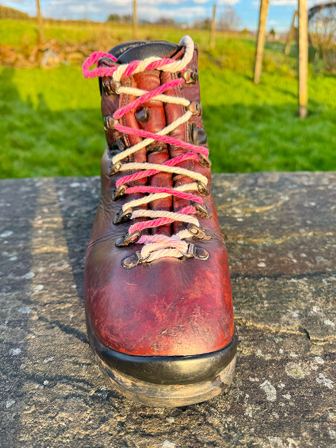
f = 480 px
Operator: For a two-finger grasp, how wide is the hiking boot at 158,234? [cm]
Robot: 11.1 cm.
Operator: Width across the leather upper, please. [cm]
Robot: 10.5 cm.
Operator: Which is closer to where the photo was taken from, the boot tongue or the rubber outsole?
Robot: The rubber outsole.
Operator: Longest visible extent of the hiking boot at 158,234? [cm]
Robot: 31.4 cm.
